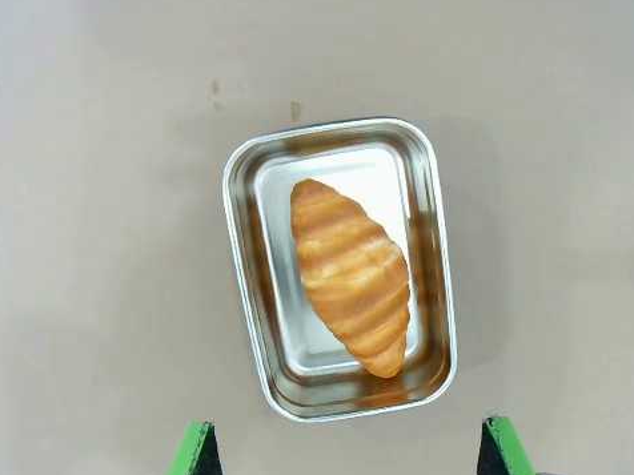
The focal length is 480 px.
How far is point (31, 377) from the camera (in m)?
0.362
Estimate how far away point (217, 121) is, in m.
0.313
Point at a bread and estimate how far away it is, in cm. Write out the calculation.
Location: (354, 277)
Edges: (290, 198), (404, 338)
Span in the image = √((404 - 290)² + (338 - 198)²) = 181 px
Physical span ≈ 12.0 cm
Distance = focal length × physical span / span in the image = 480 × 12.0 / 181 = 31.8 cm
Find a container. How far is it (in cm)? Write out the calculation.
Location: (378, 160)
Edges: (321, 126), (365, 412)
Span in the image = √((365 - 321)² + (412 - 126)²) = 289 px
Physical span ≈ 19.5 cm
Distance = focal length × physical span / span in the image = 480 × 19.5 / 289 = 32.4 cm
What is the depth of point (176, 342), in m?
0.354
